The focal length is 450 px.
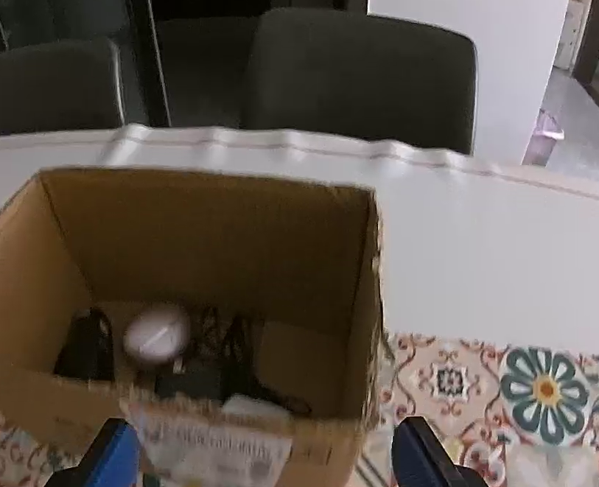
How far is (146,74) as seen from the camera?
1537mm

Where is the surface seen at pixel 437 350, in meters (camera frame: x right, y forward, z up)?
(0.117, 0.362, -0.087)

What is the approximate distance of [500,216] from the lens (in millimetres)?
491

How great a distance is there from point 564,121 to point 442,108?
7.321 feet

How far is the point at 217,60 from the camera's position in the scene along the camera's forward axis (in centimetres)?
257.2

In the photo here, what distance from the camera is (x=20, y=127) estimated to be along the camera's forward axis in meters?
0.67

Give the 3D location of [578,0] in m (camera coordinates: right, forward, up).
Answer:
(2.141, 2.641, 1.940)

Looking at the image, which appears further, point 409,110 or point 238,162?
point 409,110

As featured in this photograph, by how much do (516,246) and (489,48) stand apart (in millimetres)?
1040

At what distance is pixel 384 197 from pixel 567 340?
0.25 m

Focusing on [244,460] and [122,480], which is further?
[244,460]

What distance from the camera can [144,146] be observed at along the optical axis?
0.58 metres

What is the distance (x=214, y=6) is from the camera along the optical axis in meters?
2.99

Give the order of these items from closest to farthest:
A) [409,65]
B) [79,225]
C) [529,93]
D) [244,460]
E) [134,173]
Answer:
[244,460], [134,173], [79,225], [409,65], [529,93]

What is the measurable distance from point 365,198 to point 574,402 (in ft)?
0.86

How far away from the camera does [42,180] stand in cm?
28.4

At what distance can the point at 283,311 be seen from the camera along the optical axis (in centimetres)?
34.7

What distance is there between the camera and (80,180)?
0.28 meters

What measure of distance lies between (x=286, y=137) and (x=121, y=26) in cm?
124.6

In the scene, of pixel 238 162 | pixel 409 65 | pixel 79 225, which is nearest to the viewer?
pixel 79 225

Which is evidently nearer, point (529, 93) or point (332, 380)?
point (332, 380)

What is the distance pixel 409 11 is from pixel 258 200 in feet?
3.87

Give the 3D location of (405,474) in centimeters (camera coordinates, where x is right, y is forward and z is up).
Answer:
(2.7, 9.9, -5.6)
